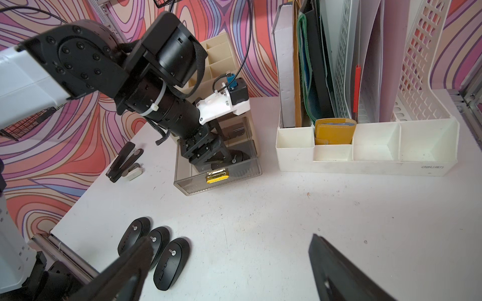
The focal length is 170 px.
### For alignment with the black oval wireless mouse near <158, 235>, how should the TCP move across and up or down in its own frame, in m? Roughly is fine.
0.19m left, 0.29m down

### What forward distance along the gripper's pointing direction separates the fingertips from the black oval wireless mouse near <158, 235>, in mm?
~231mm

